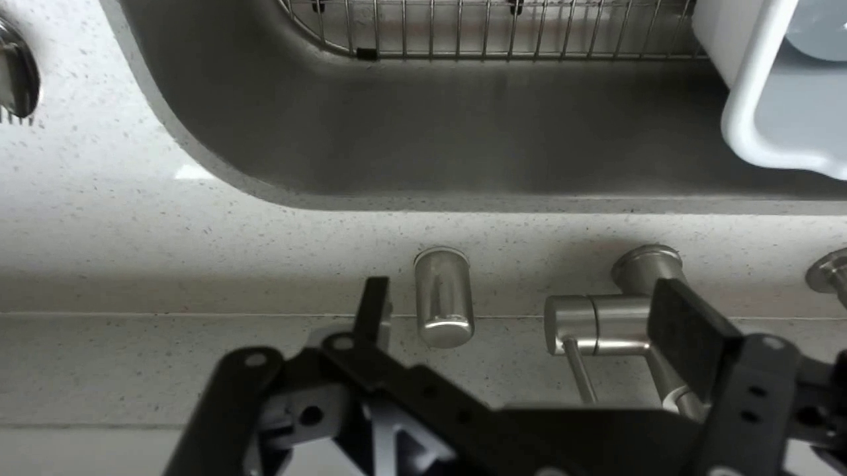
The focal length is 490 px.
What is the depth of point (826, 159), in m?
0.361
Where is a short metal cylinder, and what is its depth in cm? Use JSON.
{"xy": [442, 272], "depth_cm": 37.1}
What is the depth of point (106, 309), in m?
0.441
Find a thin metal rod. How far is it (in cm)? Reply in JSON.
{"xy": [572, 349], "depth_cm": 33.6}
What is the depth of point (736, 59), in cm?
35.8
